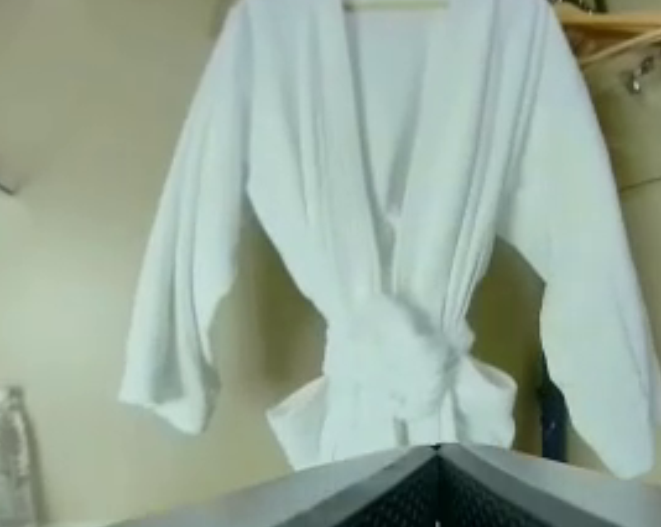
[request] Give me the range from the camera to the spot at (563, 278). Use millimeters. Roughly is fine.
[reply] 350mm
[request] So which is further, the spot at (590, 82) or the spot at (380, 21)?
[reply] the spot at (590, 82)
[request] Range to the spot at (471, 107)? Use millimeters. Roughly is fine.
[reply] 375mm
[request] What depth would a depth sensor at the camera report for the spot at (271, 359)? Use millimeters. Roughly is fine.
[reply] 615mm
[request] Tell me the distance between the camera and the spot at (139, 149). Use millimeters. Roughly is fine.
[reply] 601mm
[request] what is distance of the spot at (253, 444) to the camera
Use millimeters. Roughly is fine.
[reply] 587mm
